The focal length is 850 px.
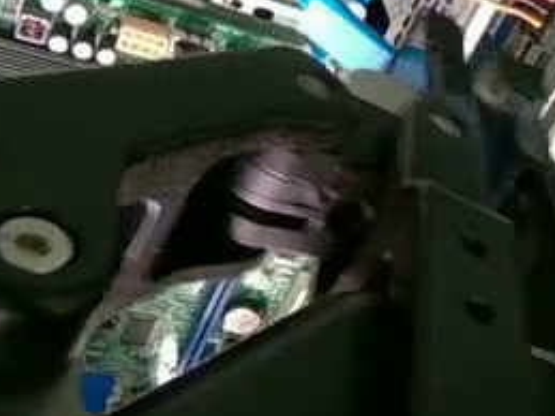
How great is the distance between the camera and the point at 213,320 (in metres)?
0.47

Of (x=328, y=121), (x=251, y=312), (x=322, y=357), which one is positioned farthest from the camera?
(x=251, y=312)

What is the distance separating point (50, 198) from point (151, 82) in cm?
2.5

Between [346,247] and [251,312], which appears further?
[251,312]

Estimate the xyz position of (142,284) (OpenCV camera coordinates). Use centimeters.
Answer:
(-1.5, 0.8, 10.1)

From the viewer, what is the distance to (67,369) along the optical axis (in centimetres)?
7.7

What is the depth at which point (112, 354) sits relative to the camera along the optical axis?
1.587 ft

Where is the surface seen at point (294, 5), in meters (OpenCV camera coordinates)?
(0.008, -0.088, 0.364)

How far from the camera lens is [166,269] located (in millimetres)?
105

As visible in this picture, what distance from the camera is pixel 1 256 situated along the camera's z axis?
0.07 meters

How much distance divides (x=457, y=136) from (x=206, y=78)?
40 mm

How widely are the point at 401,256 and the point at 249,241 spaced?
0.03m

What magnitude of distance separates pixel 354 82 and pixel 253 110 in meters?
0.03

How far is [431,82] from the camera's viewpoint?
5.36 inches

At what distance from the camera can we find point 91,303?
0.07 meters

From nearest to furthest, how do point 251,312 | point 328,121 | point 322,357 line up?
point 322,357
point 328,121
point 251,312

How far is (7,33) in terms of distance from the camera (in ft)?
1.15

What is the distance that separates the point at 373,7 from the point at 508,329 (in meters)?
0.23

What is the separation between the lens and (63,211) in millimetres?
77

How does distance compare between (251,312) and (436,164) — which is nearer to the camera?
(436,164)

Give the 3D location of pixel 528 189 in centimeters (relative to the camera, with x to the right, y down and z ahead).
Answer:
(3.9, -0.3, 12.9)

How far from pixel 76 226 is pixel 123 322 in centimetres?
40.1
